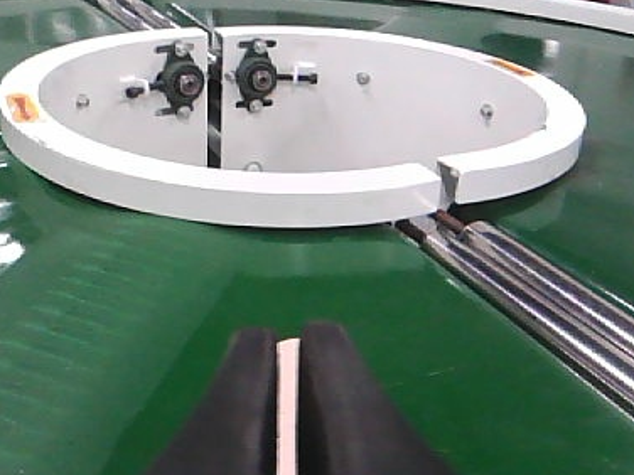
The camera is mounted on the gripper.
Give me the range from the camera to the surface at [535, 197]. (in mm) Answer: 792 mm
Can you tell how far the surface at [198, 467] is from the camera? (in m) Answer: 0.086 m
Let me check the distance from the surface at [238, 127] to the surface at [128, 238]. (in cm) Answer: 56.5 cm
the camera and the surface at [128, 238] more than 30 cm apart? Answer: Yes
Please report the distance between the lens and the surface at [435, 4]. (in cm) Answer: 163.4 cm
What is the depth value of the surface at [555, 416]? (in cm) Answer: 49.8 cm
